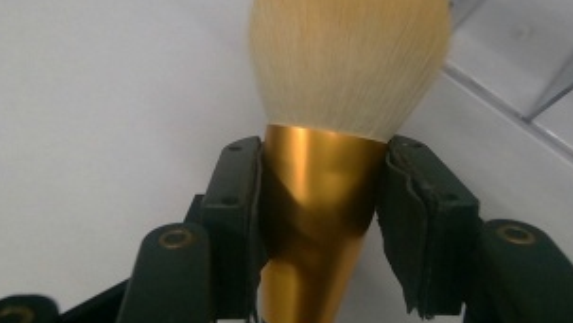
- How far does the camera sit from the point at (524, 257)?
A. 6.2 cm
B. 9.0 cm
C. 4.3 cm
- A
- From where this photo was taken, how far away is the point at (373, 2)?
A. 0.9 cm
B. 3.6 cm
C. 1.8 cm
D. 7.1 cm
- D
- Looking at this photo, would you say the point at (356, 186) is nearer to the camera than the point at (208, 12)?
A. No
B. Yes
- B
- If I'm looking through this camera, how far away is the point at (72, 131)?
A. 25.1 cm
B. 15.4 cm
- B
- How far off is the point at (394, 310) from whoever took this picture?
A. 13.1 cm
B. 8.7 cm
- A
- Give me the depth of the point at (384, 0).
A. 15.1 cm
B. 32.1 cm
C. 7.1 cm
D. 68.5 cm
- C
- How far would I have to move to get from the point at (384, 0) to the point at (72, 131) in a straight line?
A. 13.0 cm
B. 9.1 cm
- A
